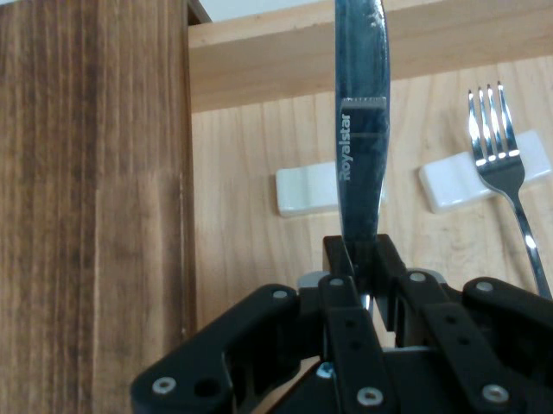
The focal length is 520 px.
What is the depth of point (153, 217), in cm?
27.1
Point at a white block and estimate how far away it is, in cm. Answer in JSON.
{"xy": [452, 183], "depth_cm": 33.2}
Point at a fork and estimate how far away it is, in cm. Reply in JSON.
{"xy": [499, 167], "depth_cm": 32.2}
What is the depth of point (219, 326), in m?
0.129
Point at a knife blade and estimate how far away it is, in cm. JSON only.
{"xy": [361, 34], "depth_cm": 16.3}
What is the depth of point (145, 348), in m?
0.256
